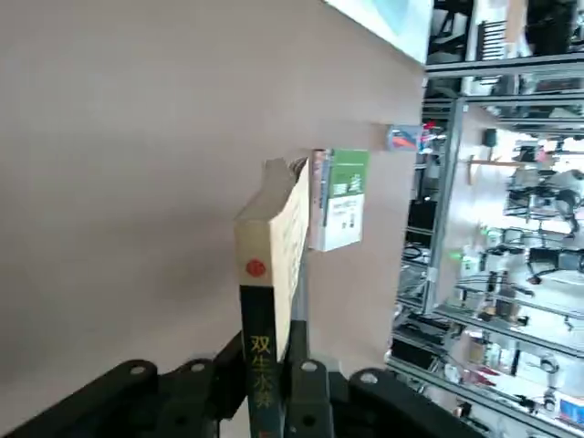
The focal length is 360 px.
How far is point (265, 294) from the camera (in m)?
0.10
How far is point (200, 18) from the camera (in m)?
0.50
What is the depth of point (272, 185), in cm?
11.4
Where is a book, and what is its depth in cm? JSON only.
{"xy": [339, 175], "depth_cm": 82.4}
